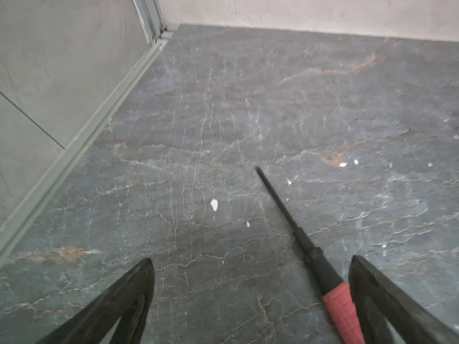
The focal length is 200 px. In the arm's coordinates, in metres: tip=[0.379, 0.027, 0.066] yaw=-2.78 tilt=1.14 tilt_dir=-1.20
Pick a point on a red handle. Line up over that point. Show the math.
Red handle: at (339, 303)
Where the gripper would land: (251, 290)
Offset right in the picture: about 0.053 m
Offset up in the picture: about -0.008 m
Picture right, in the arm's axes = (cos(yaw), sin(yaw)) = (cos(-2.78), sin(-2.78)) = (-0.935, -0.354)
Picture up, in the arm's axes = (-sin(yaw), cos(yaw)) = (0.354, -0.935)
Move = offset right * picture right + offset up * picture up = 0.053 * (-0.935, -0.354) + (-0.008) * (0.354, -0.935) = (-0.052, -0.011) m
Goal = tip + move = (0.379, 0.027) + (-0.052, -0.011) = (0.327, 0.016) m
Distance to move = sqrt((-0.052)^2 + (-0.011)^2) = 0.053 m
Lined up before moving (within 0.02 m)? 0.053 >= 0.02, so no
